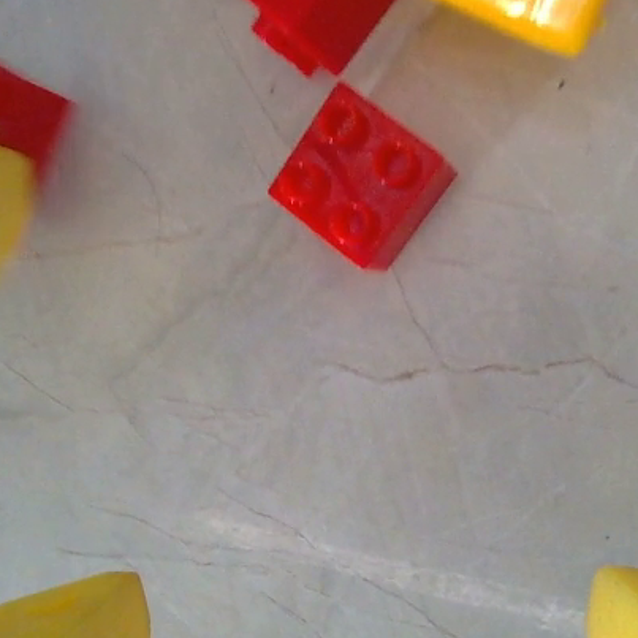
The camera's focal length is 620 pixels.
up or down, tool frame, gripper line to the red lego at (360, 179), how far
A. 4.8 centimetres up B. 4.8 centimetres down
-> A
Along the gripper's forward direction, how far do the fingertips have left to the red lego at (360, 179)?
A. 1.8 centimetres B. 3.8 centimetres C. 7.9 centimetres D. 16.5 centimetres
-> C
